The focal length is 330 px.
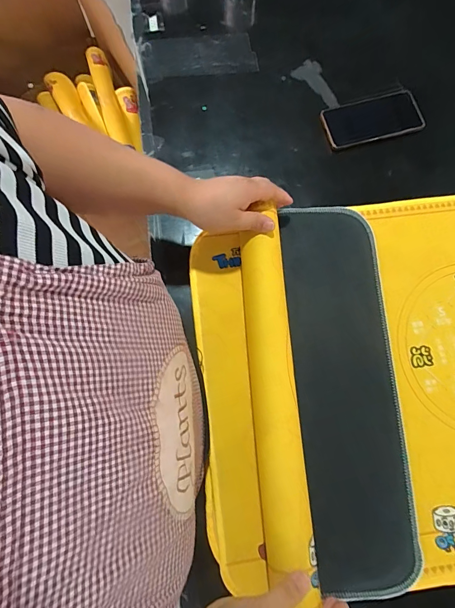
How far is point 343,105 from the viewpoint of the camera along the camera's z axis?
23.47 inches

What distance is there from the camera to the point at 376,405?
0.453 metres

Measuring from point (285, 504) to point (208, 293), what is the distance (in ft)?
0.913

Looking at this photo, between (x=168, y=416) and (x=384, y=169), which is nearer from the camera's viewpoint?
(x=168, y=416)

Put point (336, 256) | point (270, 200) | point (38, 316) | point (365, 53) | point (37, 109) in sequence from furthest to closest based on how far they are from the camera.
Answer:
point (365, 53), point (336, 256), point (270, 200), point (37, 109), point (38, 316)

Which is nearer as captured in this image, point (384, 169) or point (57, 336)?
point (57, 336)

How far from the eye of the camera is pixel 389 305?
47.4cm

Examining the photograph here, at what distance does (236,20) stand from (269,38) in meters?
0.088

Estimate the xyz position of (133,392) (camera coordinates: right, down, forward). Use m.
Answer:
(-0.065, 0.061, 0.231)

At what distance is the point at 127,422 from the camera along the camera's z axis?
217mm

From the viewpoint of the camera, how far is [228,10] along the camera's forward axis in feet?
2.199

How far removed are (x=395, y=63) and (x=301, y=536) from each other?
2.655 ft

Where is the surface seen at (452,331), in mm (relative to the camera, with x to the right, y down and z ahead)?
(321, 40, 474)

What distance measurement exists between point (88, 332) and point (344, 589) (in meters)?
0.441

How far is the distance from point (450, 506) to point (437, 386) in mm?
149

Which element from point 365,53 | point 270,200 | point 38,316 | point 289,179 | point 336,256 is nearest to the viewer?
point 38,316

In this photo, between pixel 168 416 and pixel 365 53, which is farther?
pixel 365 53

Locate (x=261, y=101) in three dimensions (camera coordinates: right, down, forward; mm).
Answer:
(60, -358, 591)

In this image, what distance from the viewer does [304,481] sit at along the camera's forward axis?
0.382 m

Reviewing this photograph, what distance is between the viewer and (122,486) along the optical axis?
8.13 inches

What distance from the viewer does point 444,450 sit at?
439 millimetres

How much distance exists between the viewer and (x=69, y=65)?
4.126ft

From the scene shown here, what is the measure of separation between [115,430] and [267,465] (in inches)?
10.00
